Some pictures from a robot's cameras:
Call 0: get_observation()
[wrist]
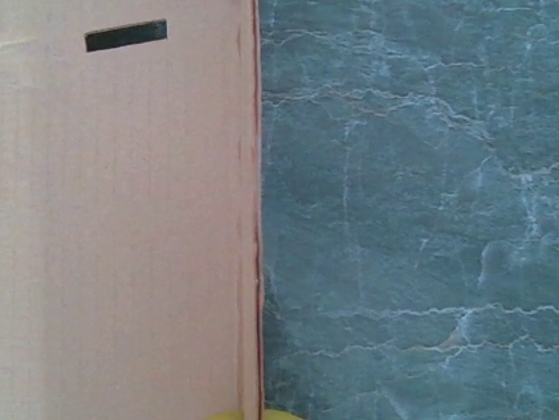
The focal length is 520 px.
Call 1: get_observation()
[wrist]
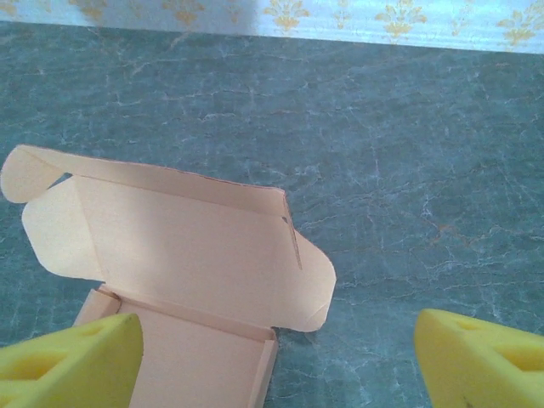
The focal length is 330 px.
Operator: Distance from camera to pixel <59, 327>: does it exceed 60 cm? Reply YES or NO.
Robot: NO
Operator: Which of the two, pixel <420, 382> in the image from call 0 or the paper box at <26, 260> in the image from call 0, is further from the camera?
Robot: Pixel <420, 382> in the image from call 0.
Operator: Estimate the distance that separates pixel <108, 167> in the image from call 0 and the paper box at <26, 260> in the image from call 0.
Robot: roughly 2.8 cm
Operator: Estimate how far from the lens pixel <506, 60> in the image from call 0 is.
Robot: Estimated at 16.2 cm.
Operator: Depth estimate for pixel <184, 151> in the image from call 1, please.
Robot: I'd estimate 37.5 cm.
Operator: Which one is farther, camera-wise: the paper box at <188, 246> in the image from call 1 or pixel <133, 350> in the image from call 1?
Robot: The paper box at <188, 246> in the image from call 1, by depth.
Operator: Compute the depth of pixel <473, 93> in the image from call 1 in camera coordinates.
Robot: Its depth is about 39.1 cm.
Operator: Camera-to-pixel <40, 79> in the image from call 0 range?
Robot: 12.1 cm or so.
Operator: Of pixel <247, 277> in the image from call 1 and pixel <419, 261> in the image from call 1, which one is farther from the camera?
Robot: Looks like pixel <419, 261> in the image from call 1.
